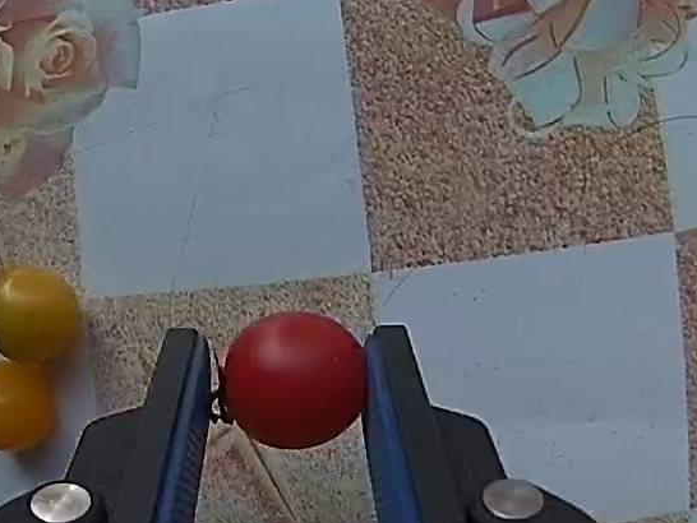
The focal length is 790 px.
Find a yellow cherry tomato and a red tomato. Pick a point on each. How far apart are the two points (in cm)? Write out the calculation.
Yellow cherry tomato: pixel (13, 411), depth ≈ 15.9 cm
Red tomato: pixel (296, 382), depth ≈ 10.6 cm
Offset across the image ≈ 6.6 cm
Depth offset = 15.9 − 10.6 = 5.3 cm
Total distance = √(offset across the image² + depth offset²) = √(6.6² + 5.3²) = 8.5 cm
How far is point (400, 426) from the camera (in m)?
0.09
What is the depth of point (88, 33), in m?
0.18
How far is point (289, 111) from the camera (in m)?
0.17
